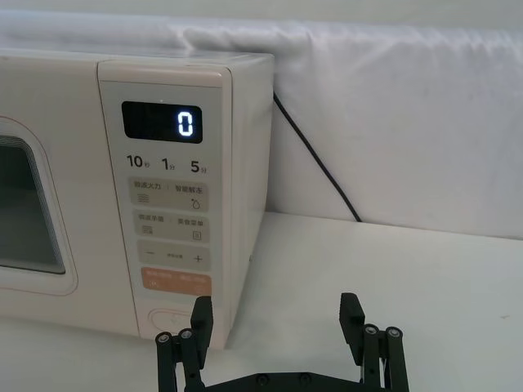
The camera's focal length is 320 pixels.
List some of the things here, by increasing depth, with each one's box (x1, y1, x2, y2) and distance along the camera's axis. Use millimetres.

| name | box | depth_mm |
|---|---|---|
| white microwave oven | [0, 49, 274, 347] | 230 |
| white cloth | [0, 11, 523, 238] | 466 |

